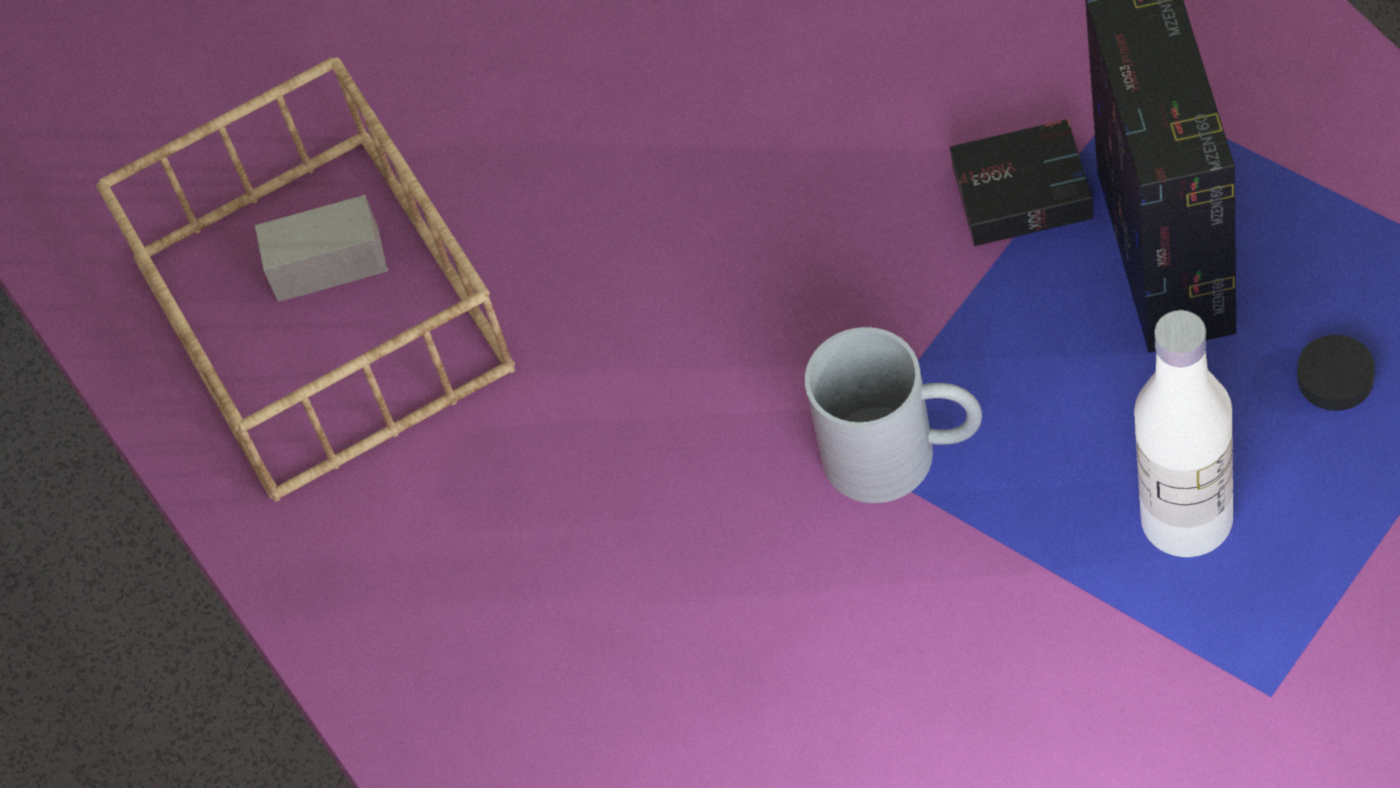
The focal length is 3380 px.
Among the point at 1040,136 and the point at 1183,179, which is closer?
the point at 1183,179

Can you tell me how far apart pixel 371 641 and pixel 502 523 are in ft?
0.394

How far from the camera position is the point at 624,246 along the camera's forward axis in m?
2.393

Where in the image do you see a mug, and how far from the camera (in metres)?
[872, 391], 2.272 metres

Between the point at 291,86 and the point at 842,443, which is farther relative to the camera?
the point at 291,86

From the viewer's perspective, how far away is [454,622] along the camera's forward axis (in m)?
2.257

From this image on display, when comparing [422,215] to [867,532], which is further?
[422,215]

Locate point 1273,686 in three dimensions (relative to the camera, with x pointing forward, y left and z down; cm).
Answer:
(214.9, -36.5, 18.6)

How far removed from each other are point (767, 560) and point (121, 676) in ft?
3.546

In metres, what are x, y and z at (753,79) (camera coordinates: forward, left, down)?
(2.452, -0.039, -0.228)

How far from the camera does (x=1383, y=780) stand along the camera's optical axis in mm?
2106

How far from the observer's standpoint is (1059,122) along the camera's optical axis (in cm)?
236.1

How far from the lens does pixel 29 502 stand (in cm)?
325.7

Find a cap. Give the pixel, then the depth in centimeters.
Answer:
(1335, 372), 224.2 centimeters

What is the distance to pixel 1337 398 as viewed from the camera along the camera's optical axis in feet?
7.323

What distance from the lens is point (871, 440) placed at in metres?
2.186

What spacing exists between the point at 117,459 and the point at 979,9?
116.9 centimetres

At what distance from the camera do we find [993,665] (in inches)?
86.01

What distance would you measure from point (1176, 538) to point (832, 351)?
25.4 centimetres
